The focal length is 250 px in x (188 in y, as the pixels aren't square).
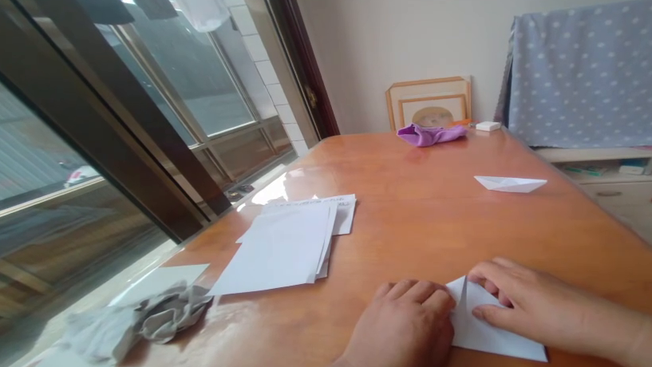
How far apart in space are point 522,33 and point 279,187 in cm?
269.0

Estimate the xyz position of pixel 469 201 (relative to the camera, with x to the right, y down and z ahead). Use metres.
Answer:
(0.293, 0.051, 0.467)

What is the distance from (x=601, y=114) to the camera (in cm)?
92.5

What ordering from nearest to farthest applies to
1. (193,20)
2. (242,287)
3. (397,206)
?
(242,287) < (397,206) < (193,20)

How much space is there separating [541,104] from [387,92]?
824 millimetres

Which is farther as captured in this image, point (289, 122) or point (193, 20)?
point (193, 20)

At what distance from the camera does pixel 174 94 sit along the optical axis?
2.480 m

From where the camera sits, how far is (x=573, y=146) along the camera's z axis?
1.052 meters

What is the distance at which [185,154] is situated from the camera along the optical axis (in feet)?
2.515

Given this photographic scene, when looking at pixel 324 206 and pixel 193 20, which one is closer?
pixel 324 206

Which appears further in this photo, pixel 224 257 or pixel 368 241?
pixel 224 257

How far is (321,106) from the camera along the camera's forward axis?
1380 millimetres

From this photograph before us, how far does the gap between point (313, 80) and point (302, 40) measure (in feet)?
0.703

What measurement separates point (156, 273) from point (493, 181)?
68.1cm

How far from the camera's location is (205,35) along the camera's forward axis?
103.99 inches

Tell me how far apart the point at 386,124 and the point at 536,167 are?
3.650 ft

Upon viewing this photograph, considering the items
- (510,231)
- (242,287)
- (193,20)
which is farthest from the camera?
(193,20)

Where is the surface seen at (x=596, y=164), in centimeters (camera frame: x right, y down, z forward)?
(147.8, -14.0, 106.3)

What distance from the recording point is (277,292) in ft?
1.313

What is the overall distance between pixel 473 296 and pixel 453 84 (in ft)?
4.814

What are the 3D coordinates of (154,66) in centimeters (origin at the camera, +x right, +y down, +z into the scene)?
(-123.2, -118.3, 236.8)

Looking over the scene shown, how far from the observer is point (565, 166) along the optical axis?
1.119 metres

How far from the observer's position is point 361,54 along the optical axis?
1.354 m
